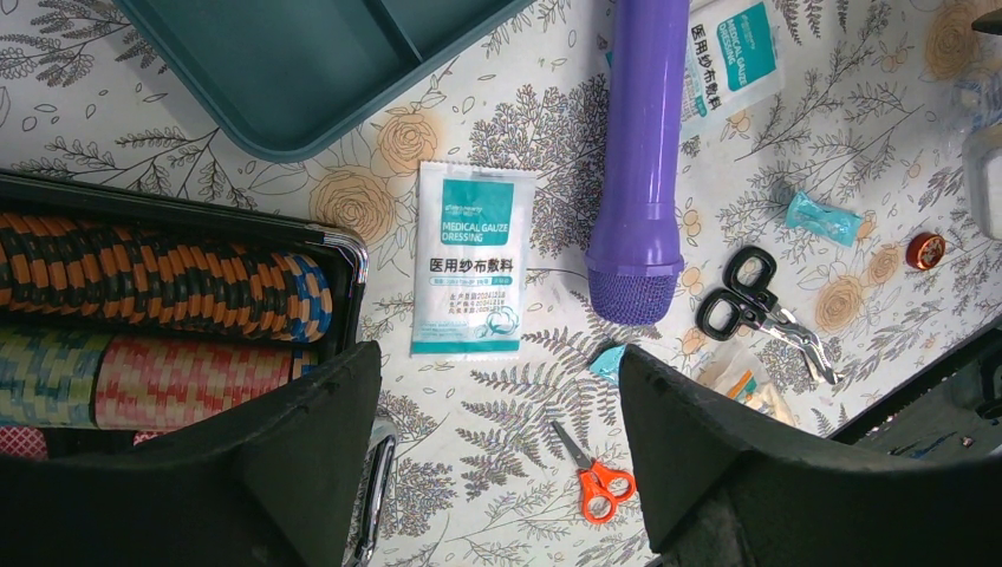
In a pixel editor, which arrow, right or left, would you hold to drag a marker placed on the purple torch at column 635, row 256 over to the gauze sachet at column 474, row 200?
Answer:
left
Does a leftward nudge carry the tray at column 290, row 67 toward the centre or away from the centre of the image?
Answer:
away from the centre
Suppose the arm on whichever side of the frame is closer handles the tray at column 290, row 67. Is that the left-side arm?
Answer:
yes
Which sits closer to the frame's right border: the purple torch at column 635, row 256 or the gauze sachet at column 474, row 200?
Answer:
the purple torch
